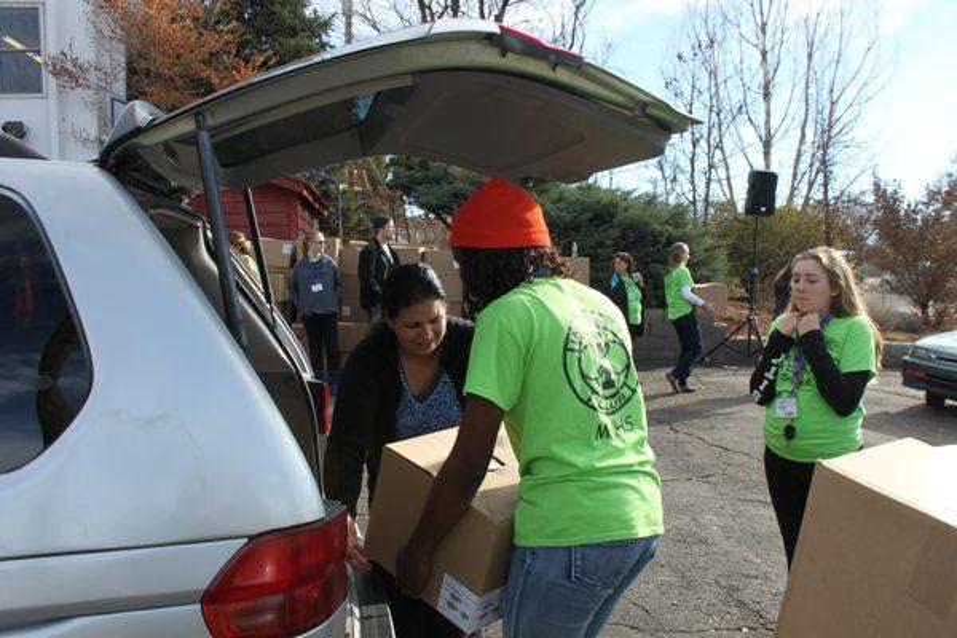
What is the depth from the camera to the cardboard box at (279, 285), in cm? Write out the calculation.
Edges: (278, 272), (280, 301)
Physical size across the view ≈ 36.4 cm
Size in pixels = √((280 - 278)² + (301 - 272)²) = 29 px
Focal length ≈ 700 px
Depth = focal length · physical size / size in pixels = 700 · 36.4 / 29 = 878.6 cm
